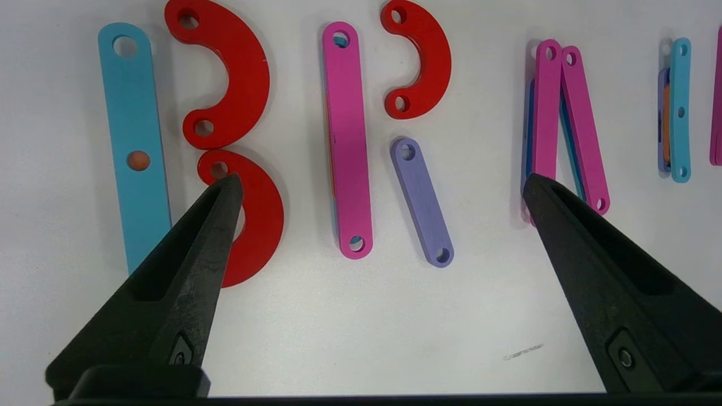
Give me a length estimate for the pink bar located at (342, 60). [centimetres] 13.2
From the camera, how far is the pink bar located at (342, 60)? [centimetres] 19.9
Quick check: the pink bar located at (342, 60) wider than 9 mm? Yes.
